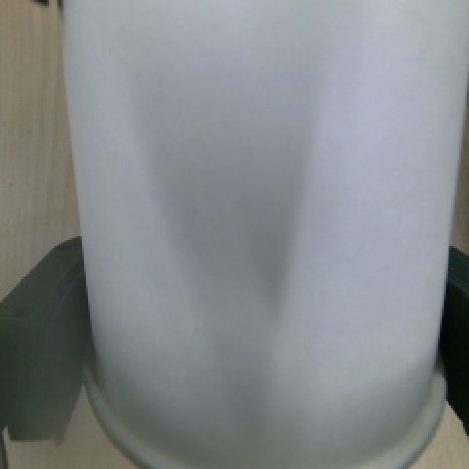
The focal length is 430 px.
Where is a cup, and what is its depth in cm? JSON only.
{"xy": [266, 196], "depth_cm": 5.5}
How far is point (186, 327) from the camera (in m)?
0.061
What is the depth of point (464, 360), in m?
0.073
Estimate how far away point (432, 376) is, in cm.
7.5
